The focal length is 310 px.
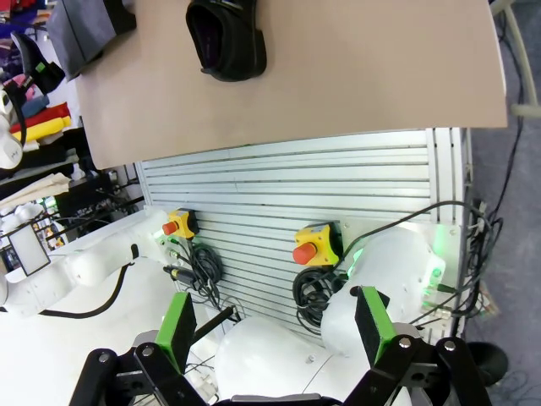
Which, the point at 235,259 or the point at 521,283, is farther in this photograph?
the point at 521,283

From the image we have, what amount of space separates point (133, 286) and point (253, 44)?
163.4 centimetres

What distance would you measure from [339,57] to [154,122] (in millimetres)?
478

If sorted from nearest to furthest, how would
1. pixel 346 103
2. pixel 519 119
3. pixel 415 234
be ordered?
pixel 346 103 → pixel 415 234 → pixel 519 119

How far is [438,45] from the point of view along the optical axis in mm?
289

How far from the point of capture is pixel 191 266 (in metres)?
1.016

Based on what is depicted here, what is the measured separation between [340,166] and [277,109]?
0.616ft

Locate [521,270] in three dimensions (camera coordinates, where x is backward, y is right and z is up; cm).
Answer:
(-99.6, 108.6, -26.1)

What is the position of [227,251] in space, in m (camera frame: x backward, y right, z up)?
(-0.920, -0.129, -0.126)

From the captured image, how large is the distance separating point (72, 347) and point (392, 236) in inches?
62.56

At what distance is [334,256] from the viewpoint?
61.8cm

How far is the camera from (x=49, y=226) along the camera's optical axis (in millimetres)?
2551

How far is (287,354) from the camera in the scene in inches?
12.25

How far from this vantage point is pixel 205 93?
54.3 centimetres

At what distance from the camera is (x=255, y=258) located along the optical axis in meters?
0.852

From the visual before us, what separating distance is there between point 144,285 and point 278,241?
1276 millimetres

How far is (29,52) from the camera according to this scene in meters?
0.641

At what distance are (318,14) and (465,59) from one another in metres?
0.205

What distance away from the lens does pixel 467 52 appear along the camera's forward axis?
0.271 meters

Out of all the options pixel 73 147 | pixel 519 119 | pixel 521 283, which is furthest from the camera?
pixel 73 147

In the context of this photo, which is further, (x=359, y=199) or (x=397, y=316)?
(x=359, y=199)

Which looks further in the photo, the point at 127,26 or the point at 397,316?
the point at 127,26

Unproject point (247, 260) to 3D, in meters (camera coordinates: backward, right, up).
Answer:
(-0.879, -0.067, -0.147)
